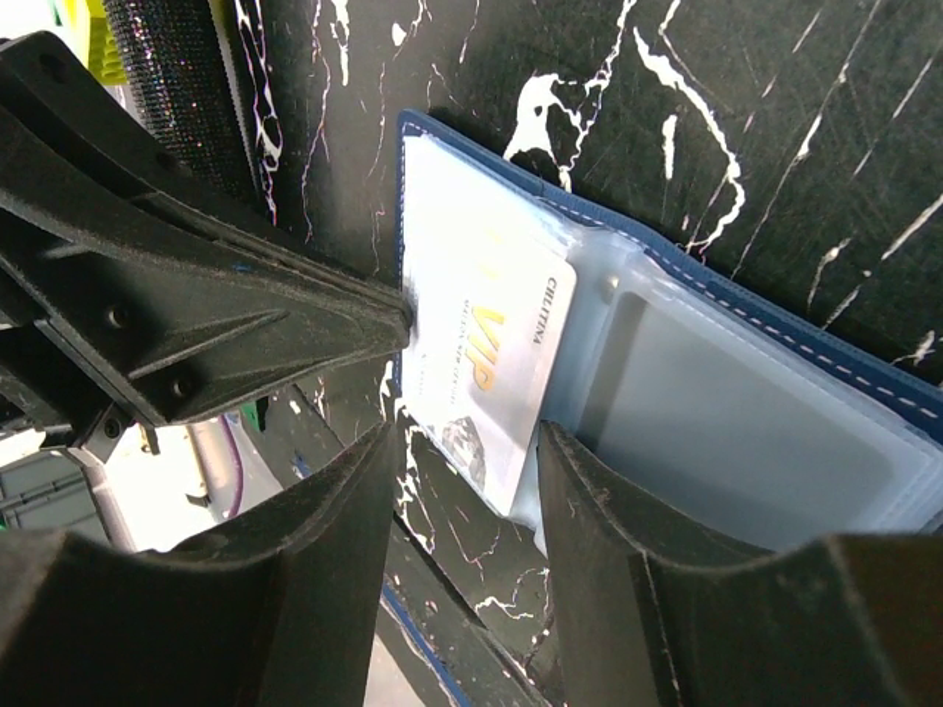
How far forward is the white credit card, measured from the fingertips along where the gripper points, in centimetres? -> 2
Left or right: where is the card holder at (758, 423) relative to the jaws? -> right
